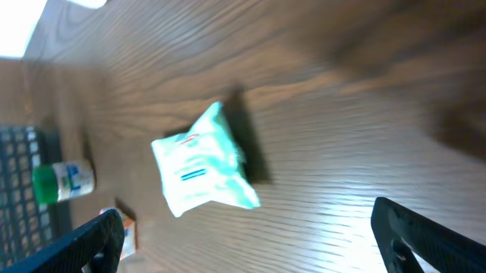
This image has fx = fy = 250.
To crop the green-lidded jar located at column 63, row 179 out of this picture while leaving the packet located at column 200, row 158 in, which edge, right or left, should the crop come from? left
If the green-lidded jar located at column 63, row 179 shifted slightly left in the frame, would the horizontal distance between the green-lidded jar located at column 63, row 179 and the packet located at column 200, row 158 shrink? no
